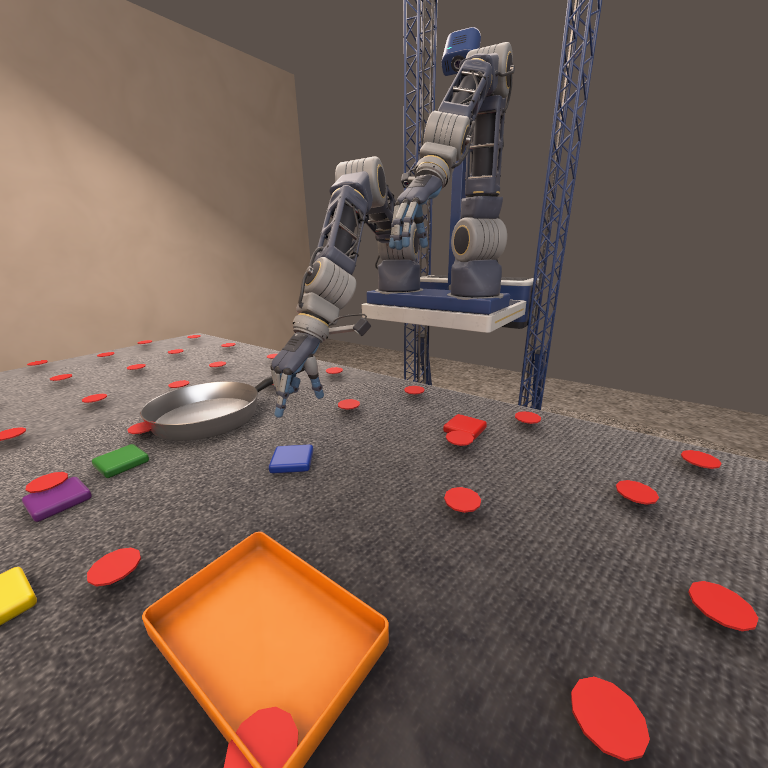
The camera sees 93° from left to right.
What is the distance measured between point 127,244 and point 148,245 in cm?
12.8

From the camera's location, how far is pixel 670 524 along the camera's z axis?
491 mm

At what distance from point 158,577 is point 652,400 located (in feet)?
10.218

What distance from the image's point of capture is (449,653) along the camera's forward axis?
342mm

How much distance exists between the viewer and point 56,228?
2.114 meters

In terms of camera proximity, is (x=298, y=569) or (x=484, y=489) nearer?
(x=298, y=569)

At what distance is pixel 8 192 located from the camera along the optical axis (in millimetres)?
1935

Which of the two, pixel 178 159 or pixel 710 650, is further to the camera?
pixel 178 159

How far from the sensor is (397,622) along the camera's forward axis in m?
0.371

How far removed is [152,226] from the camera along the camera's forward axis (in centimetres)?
250.3

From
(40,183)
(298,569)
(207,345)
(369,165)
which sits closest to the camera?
(298,569)

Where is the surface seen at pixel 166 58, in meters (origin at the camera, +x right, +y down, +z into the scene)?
(-1.441, -2.156, 2.379)

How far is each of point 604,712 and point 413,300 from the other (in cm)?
97.0

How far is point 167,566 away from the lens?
1.453 ft

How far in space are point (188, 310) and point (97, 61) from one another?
4.932ft

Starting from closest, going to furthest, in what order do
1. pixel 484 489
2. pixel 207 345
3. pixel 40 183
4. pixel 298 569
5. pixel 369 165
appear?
1. pixel 298 569
2. pixel 484 489
3. pixel 369 165
4. pixel 207 345
5. pixel 40 183

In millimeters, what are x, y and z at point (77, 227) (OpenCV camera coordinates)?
(-1867, -954, 2188)

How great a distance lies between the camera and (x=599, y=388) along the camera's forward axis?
111.96 inches

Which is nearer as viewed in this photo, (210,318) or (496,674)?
(496,674)

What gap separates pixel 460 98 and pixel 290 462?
2.498ft

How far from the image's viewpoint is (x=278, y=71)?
9.887 ft

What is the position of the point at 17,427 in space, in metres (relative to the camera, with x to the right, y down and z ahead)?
(-0.824, 0.098, 0.807)

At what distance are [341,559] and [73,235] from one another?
2.760 metres
